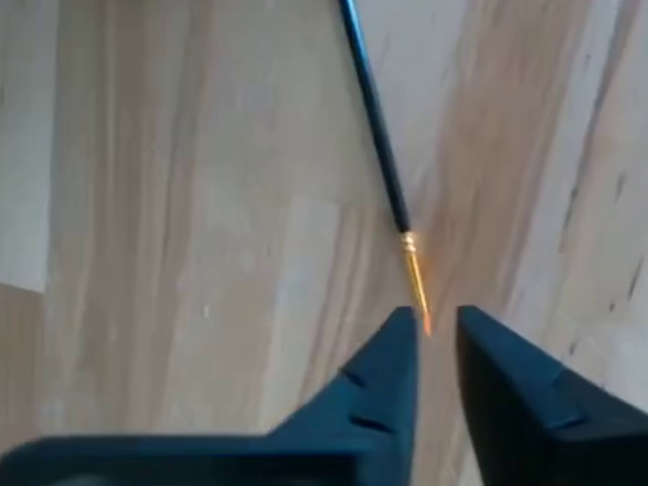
Relative to the gripper's fingertips, the paintbrush near x=374, y=133 is positioned 0.7 in to the left, 1.2 in up and 2.5 in forward.
